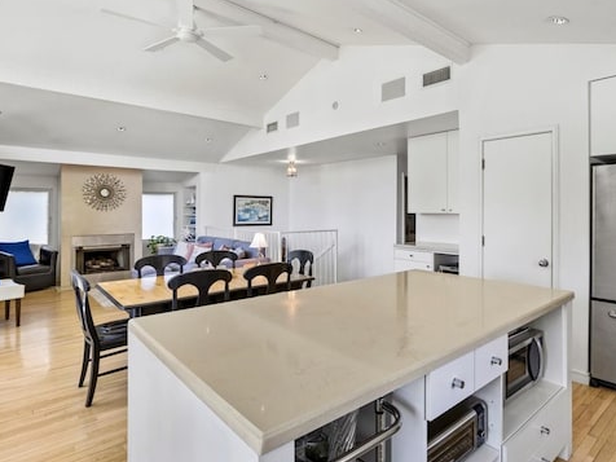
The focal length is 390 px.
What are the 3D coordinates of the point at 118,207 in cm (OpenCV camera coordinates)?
(-379, -48, 822)

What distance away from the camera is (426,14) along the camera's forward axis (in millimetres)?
2699

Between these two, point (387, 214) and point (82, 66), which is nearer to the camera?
point (82, 66)

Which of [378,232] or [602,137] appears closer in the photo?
[602,137]

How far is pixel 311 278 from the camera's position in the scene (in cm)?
417

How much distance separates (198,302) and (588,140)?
10.9 ft

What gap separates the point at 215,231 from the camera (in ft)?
27.1

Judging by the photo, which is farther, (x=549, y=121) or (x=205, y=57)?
(x=205, y=57)

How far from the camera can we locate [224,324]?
4.96ft

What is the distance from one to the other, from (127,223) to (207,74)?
4.17 m

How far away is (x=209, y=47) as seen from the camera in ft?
11.9

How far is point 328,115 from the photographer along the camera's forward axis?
5417 millimetres

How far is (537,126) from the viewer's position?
310 centimetres

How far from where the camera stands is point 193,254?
700cm

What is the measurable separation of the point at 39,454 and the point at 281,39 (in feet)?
14.2

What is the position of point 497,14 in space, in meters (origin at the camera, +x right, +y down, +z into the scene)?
(1.30, -1.48, 2.52)

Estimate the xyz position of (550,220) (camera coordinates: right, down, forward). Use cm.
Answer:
(203, -9, 307)

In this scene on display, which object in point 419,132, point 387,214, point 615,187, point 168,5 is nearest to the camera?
point 615,187

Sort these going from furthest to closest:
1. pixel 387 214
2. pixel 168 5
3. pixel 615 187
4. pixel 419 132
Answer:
1. pixel 387 214
2. pixel 419 132
3. pixel 168 5
4. pixel 615 187

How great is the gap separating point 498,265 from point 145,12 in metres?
4.33

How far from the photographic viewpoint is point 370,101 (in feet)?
15.4

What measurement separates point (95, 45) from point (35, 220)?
5382 mm

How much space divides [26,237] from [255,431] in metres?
9.46
